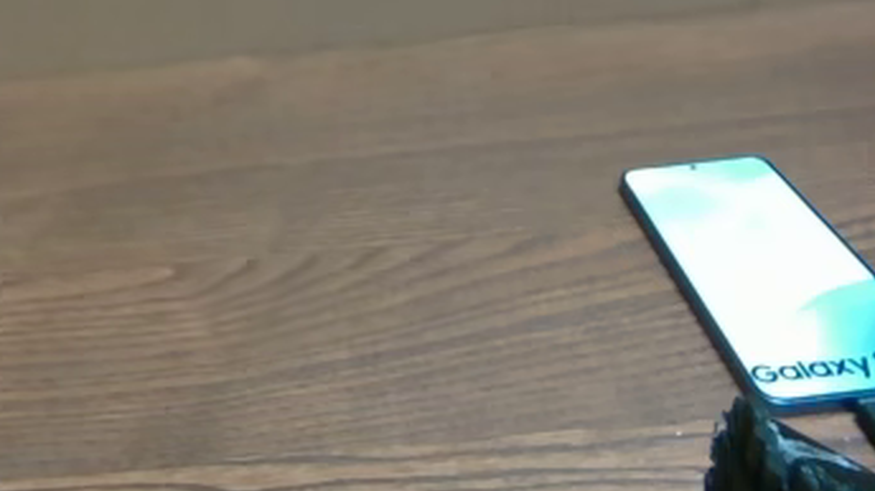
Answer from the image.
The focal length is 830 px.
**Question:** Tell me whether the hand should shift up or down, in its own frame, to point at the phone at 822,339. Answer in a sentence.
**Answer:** In the tool frame, pointing straight at the phone at 822,339 requires the gripper to move down.

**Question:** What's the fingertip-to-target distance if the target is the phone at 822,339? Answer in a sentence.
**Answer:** Right now, the phone at 822,339 is 29.0 centimetres from the gripper tips.

